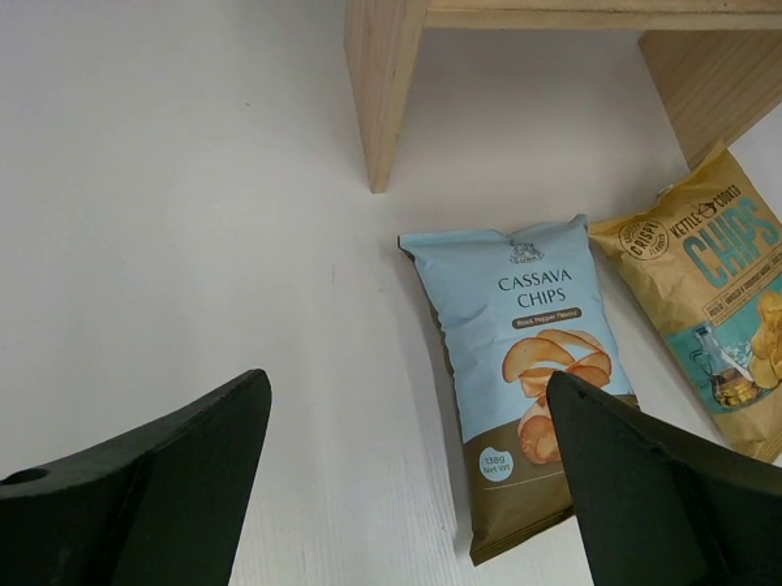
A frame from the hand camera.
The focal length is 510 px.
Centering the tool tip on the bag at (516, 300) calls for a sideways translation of eight centimetres right.
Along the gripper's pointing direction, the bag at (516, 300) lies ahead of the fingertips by twenty centimetres.
